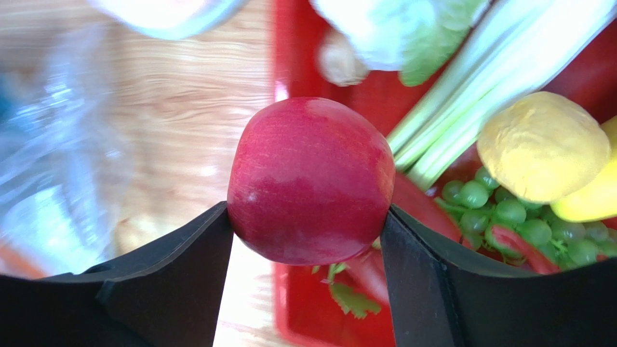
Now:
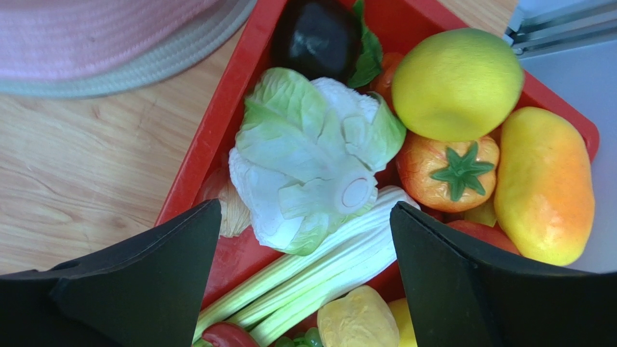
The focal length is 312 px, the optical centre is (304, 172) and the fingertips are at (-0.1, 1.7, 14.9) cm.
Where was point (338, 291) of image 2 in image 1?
[499, 107]
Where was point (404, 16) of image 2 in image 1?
out of view
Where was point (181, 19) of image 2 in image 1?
out of view
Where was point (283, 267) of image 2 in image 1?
[426, 102]
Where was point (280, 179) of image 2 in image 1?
out of view
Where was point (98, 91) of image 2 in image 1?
out of view
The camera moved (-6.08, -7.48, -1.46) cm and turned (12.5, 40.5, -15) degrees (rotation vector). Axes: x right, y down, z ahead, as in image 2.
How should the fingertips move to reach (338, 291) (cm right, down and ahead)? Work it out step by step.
Match in image 1: (499, 107)
Lens distortion: small
Without the rotation = (499, 107) rotated by (-12.5, -40.5, 15) degrees = (258, 200)
Disparity in y = 200 - 291 = -91 px
Pixels from centre = 200 - 172 = 28 px
Depth = (focal length · move down - pixels from centre · move ahead) / disparity = (312 · (-7.48) - 28 · (-1.46)) / (-91) = (-2333.76 - (-40.88)) / (-91) = -2292.88 / (-91) = 25.2 cm
Right of the camera = (x - centre x) · depth / focal length = (338 - 304) · 25.2 / 312 = 2.7 cm
Down from the camera = (y - centre y) · depth / focal length = (291 - 172) · 25.2 / 312 = 9.6 cm
From the fingertips = (right, down, depth) - fingertips = (2.7, 9.6, 25.2) - (-0.1, 1.7, 14.9) = (2.8, 7.9, 10.3) cm
Between the fingers? no
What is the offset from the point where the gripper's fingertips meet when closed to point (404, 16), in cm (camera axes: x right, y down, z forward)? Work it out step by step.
Match in image 1: out of view, so can't triangulate
Estimated depth ≈ 20.2 cm
Right of the camera = (x - centre x) · depth / focal length = (404 - 304) · 20.2 / 312 = 6.5 cm
Down from the camera = (y - centre y) · depth / focal length = (16 - 172) · 20.2 / 312 = -10.1 cm
From the fingertips = (right, down, depth) - fingertips = (6.5, -10.1, 20.2) - (-0.1, 1.7, 14.9) = (6.6, -11.8, 5.3) cm
Between the fingers? no
